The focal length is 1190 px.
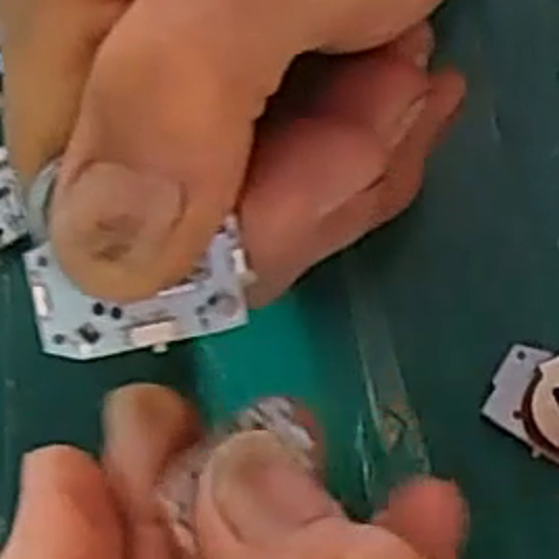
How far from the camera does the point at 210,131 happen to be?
15.5 centimetres

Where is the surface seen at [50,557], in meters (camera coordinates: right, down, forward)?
(-0.029, 0.036, 0.150)

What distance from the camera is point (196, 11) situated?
152mm

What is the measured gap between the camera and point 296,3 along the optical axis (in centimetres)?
16.0

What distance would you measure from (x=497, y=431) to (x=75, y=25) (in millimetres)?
114

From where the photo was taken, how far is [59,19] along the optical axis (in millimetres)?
163

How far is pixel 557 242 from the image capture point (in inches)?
9.53

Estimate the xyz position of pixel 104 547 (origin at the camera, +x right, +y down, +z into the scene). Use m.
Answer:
(-0.023, 0.035, 0.155)

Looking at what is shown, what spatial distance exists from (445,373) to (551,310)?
2.5 cm

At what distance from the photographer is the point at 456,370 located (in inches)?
9.16

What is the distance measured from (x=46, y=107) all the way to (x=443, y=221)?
0.101 m

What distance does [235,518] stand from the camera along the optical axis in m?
0.155

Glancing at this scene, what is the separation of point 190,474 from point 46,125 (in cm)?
5.2

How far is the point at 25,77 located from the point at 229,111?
0.098 ft

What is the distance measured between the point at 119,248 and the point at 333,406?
3.48 inches

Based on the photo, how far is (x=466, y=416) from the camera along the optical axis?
0.230 m

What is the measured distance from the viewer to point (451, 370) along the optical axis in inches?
9.16

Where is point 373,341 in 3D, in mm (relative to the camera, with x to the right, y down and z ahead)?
(18, 12, 234)
